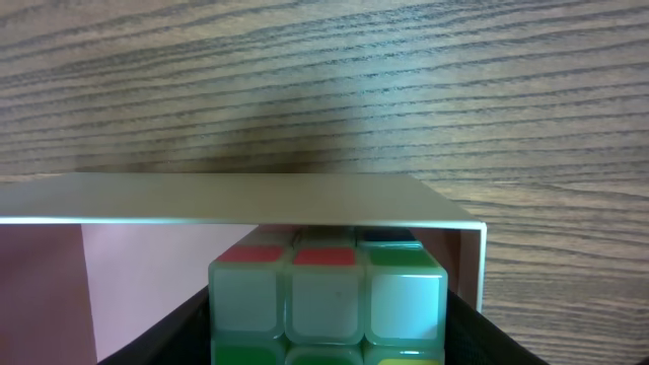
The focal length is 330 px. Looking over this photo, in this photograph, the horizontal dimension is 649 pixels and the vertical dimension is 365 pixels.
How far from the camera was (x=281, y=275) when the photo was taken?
76 millimetres

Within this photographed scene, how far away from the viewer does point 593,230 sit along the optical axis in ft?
0.600

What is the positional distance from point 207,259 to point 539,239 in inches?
7.49

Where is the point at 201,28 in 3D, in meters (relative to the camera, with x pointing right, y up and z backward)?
(-0.063, 0.080, -0.172)

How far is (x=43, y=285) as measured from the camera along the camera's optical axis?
164 millimetres

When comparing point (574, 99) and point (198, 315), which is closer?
point (198, 315)

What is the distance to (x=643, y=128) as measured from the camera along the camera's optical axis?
0.173 m

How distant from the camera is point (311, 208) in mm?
103

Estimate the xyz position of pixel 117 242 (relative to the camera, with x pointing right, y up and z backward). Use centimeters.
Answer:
(-12.0, -3.6, -19.1)

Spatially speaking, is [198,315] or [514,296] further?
[514,296]

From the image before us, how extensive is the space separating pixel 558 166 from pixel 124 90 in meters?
0.240

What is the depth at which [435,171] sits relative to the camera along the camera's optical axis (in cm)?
18.0

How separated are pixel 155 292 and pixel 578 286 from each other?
0.814 ft

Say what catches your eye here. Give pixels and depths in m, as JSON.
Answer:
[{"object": "cube", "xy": [327, 298], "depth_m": 0.076}]

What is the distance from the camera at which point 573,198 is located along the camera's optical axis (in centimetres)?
18.0

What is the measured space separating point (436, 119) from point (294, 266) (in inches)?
5.16

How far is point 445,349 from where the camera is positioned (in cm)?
7.7
